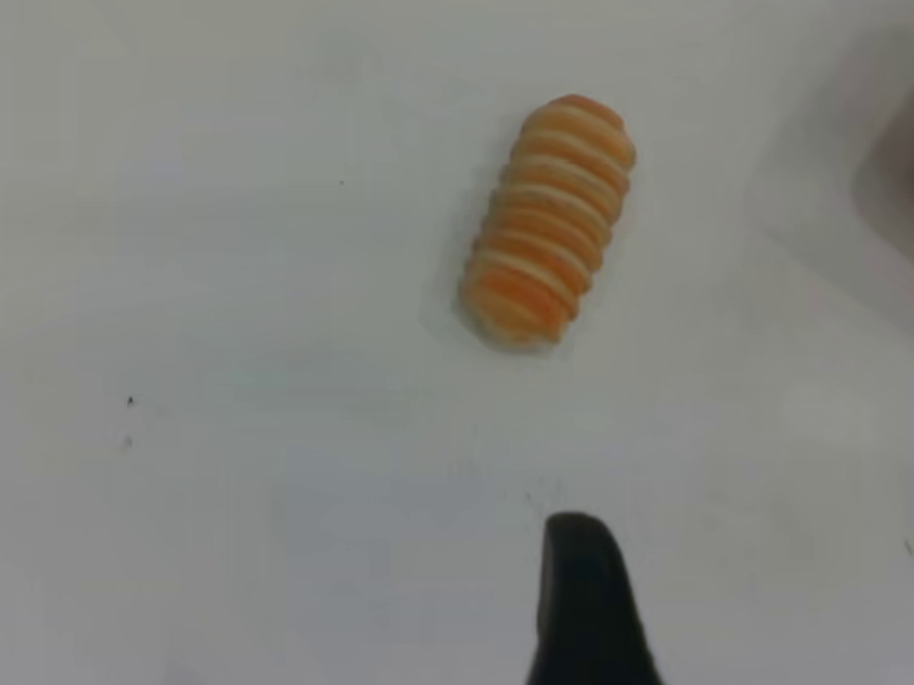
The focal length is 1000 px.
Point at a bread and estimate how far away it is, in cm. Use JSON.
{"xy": [550, 219], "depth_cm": 49.1}
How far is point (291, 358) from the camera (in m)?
0.490
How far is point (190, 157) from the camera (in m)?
0.533
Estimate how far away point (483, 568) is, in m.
0.454
